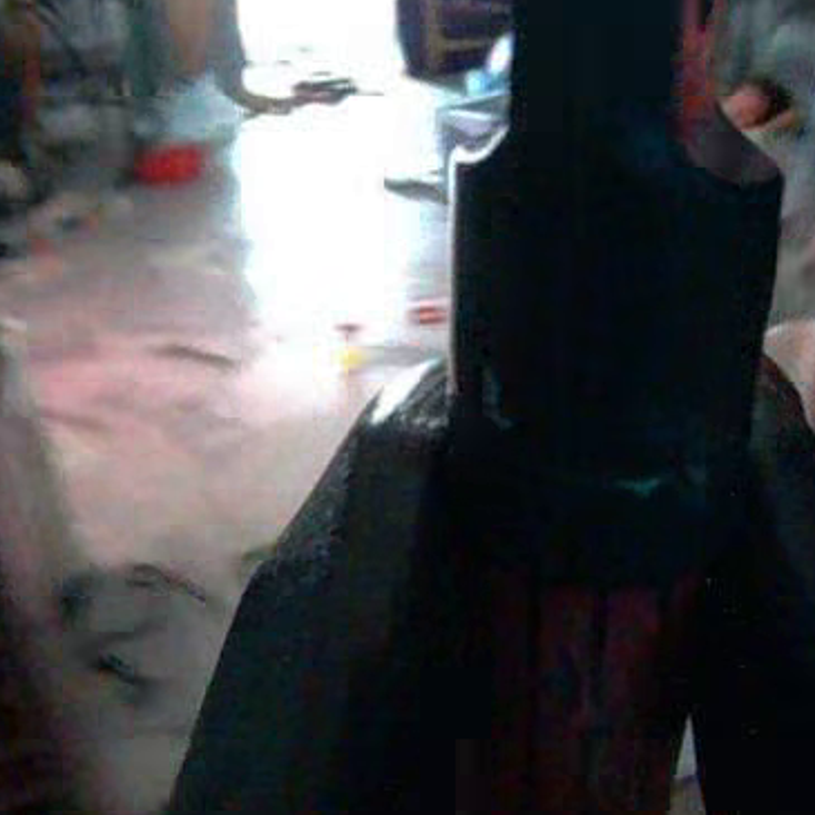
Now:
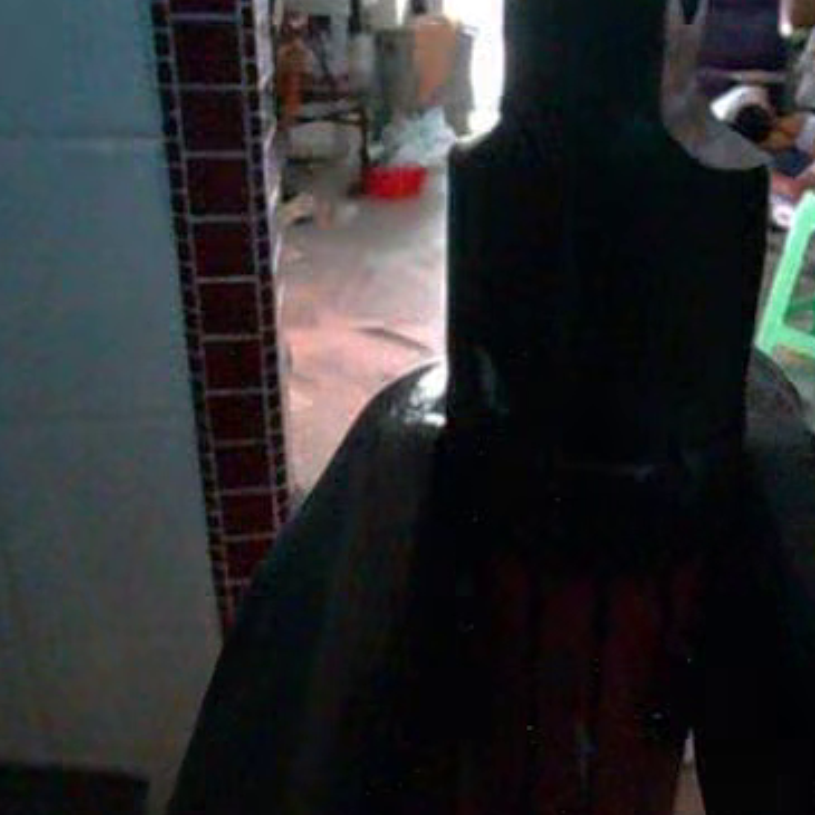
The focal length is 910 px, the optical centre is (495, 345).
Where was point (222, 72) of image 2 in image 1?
out of view
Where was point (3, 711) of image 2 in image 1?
out of view
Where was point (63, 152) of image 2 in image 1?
out of view
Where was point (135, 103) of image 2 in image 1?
out of view
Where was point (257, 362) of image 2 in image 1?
out of view
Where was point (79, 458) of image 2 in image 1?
out of view
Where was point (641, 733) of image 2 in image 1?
on the gripper
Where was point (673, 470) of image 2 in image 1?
on the gripper
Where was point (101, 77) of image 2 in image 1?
out of view
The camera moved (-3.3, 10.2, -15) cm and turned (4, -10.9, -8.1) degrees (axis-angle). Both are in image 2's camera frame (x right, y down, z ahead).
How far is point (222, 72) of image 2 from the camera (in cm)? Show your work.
Match in image 1: out of view, so can't triangulate
Depth ≈ 62.1 cm
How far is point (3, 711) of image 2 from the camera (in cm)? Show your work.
Match in image 1: out of view, so can't triangulate
Depth ≈ 84.6 cm
